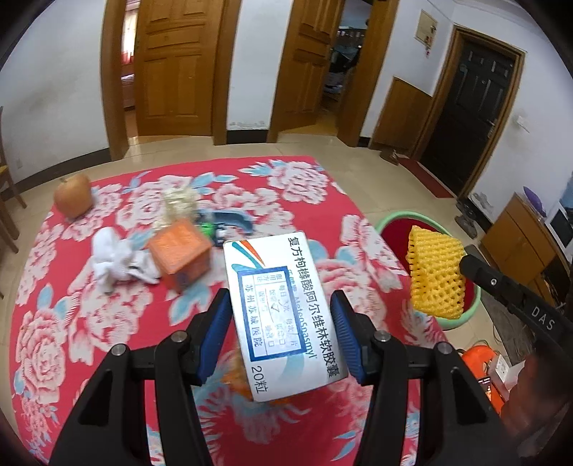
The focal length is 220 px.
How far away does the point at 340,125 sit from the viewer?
2.139 metres

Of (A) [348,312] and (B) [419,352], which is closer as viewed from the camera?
(B) [419,352]

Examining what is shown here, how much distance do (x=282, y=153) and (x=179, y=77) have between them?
3.679 feet

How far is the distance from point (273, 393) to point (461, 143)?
282.9 centimetres

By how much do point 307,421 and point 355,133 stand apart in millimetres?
2344

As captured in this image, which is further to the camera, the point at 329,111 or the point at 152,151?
the point at 329,111

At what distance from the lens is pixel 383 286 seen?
24.2 centimetres

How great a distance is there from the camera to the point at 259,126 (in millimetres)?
1641

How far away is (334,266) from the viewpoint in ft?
0.827

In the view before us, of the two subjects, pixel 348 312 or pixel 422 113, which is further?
pixel 422 113

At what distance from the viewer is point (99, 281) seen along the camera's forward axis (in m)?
0.157

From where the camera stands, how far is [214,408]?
12.9cm

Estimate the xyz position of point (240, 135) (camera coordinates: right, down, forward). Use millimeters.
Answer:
(-356, -824, 1630)

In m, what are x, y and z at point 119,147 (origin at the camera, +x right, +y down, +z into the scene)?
(-1.309, -0.719, 1.284)

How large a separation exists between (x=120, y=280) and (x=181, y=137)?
6.253ft

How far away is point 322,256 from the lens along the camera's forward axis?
0.856 feet

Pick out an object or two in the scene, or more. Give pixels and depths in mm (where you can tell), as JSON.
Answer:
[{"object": "white medicine box", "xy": [283, 312], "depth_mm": 105}, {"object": "orange fruit", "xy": [73, 195]}, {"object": "orange box", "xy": [181, 258], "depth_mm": 173}, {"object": "red flowered table", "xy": [72, 323]}]

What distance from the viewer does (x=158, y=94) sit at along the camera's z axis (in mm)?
1378
